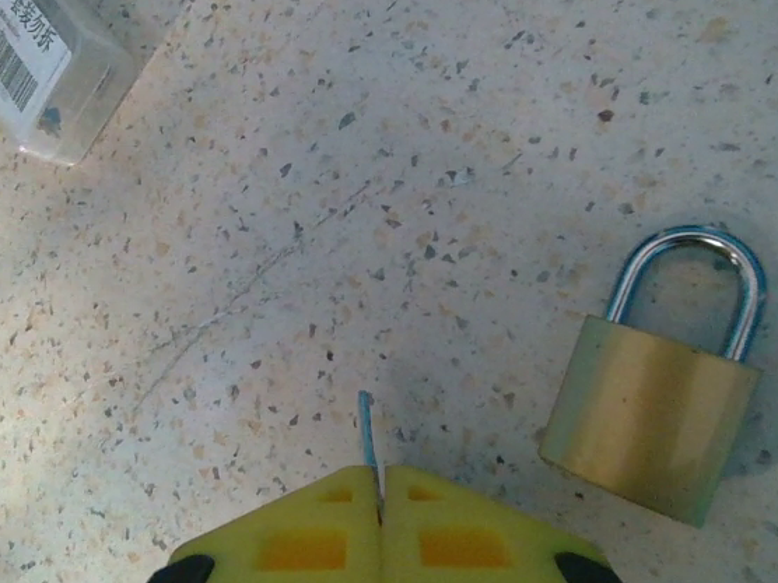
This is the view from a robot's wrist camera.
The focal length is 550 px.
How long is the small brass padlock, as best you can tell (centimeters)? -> 4.2 cm
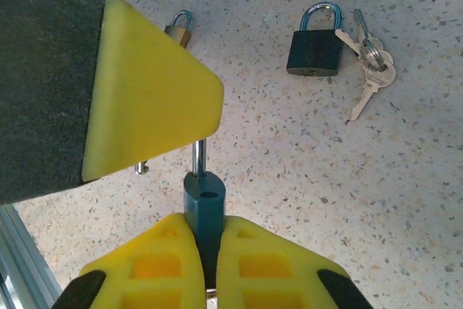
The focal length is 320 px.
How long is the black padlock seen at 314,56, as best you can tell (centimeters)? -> 5.2 cm
